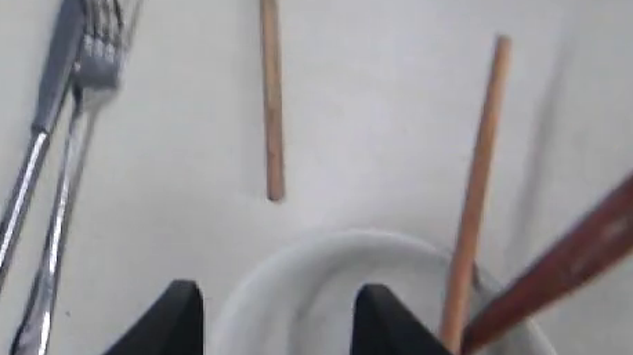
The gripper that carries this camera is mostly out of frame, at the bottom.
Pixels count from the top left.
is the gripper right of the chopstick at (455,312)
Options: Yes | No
No
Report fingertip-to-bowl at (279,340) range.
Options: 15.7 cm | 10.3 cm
15.7 cm
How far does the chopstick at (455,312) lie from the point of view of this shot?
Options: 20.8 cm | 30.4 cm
20.8 cm
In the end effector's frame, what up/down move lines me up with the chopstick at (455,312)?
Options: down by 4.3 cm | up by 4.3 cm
down by 4.3 cm
